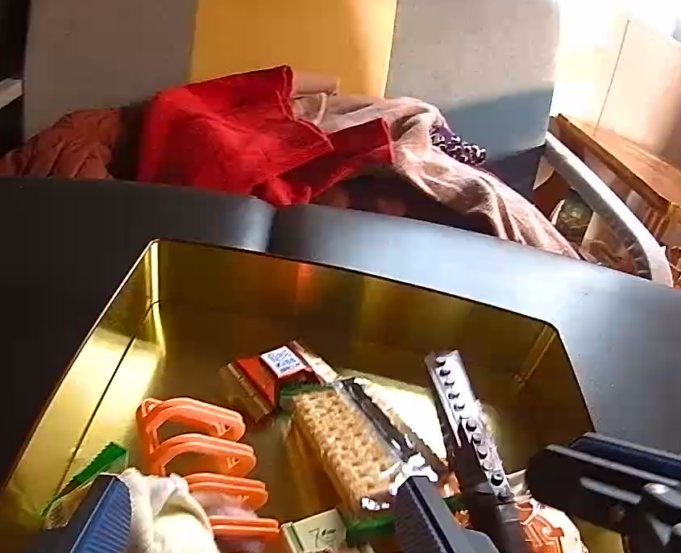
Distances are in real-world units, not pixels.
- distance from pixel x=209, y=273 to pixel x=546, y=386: 234 millimeters.
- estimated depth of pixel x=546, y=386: 306 millimeters.
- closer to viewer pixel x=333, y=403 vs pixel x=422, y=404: Pixel x=333, y=403.
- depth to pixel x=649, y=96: 1264 millimeters.
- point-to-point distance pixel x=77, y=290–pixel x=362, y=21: 788 millimeters.
